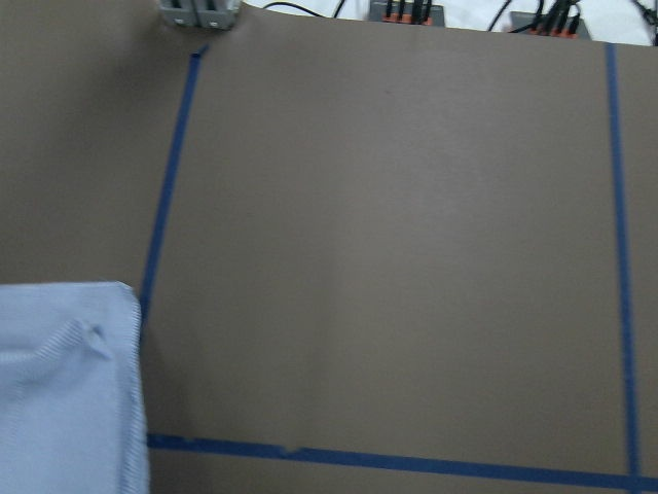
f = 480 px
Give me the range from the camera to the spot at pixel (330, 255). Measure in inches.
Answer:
Maybe 15.9 in.
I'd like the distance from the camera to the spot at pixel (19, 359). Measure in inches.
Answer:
Looks like 14.5 in.
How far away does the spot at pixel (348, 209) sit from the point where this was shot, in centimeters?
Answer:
I'd estimate 41.6 cm.
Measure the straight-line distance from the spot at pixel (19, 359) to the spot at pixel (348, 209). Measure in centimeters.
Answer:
They're about 28.8 cm apart.
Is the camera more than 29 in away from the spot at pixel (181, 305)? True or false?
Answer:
false
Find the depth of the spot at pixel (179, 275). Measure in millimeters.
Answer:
Maybe 395 mm.
